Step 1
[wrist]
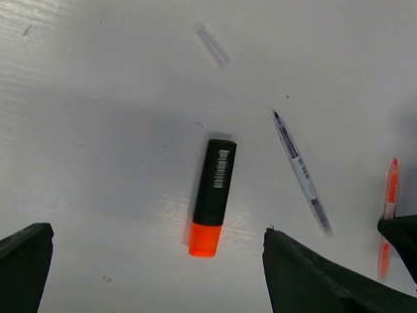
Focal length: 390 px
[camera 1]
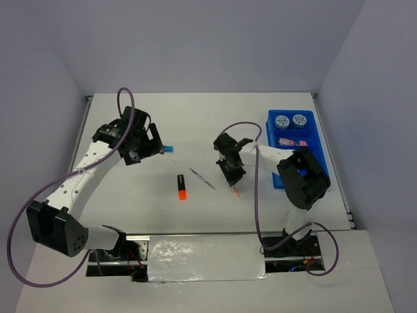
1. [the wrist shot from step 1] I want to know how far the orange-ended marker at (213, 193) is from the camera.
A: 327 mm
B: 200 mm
A
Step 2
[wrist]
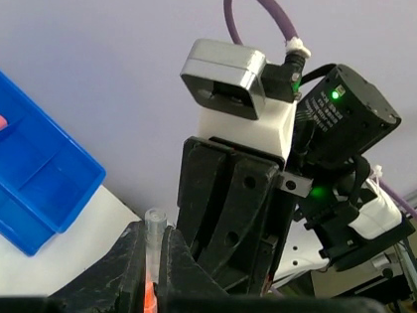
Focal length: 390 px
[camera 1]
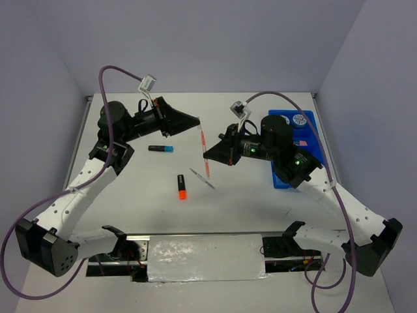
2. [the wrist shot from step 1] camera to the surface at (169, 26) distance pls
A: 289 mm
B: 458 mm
A
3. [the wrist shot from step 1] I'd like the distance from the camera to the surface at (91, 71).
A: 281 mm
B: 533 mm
A
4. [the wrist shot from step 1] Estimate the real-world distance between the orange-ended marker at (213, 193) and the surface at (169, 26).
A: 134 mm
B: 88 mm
A
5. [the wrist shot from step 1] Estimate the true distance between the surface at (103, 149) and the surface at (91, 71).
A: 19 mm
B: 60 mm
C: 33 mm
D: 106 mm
B
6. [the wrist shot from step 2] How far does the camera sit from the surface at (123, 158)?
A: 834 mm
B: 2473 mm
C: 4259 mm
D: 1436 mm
A
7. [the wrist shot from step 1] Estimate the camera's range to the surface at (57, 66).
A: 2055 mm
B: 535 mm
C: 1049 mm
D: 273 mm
D
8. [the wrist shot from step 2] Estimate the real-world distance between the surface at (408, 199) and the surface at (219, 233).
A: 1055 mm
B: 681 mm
B
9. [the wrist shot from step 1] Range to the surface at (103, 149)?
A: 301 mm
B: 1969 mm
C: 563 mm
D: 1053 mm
A
